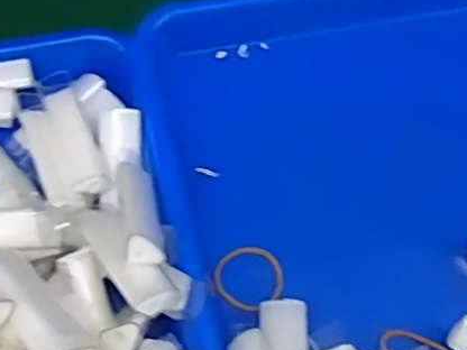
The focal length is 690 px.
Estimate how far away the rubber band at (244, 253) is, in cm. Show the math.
Endpoints: (211, 278), (284, 278)
Actual size ~ 3.8 cm
Size in pixels = 284 - 211 = 73 px
Depth = focal length * actual size / size in pixels = 690 * 3.8 / 73 = 35.9 cm
